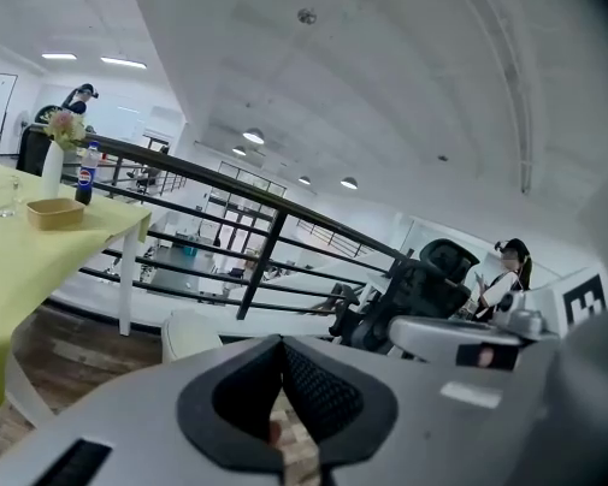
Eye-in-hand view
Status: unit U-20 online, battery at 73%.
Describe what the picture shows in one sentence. A tilted wide-angle view over a gripper shows a table with a yellow-green cloth holding a vase of flowers, a soda bottle and a brown container, beside a dark railing in a bright white room with people wearing headgear.
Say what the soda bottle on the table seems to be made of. Clear plastic
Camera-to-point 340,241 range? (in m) 6.29
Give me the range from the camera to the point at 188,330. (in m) 0.58
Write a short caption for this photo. Tilted gripper view of an upstairs workspace
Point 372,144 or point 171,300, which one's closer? point 171,300
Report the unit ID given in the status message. U-20
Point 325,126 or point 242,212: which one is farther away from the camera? point 242,212
